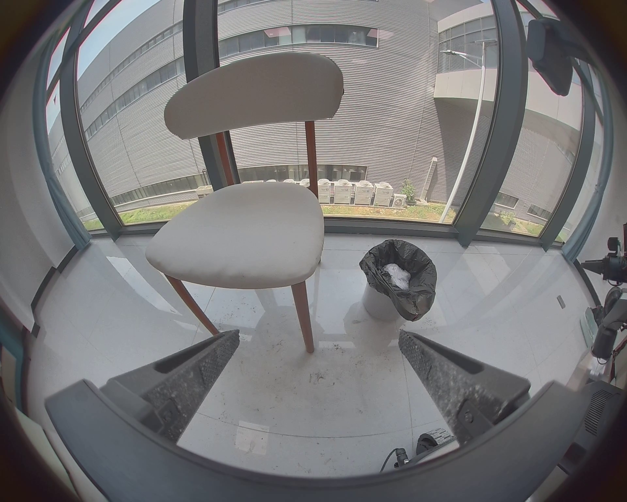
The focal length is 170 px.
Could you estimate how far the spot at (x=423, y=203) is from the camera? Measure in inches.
36.4
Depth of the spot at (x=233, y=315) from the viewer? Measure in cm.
63.2
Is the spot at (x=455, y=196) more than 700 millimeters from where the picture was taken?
Yes
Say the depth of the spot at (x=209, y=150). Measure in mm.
609
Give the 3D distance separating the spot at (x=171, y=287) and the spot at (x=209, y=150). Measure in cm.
69.9
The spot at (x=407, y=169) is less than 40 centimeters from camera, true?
No
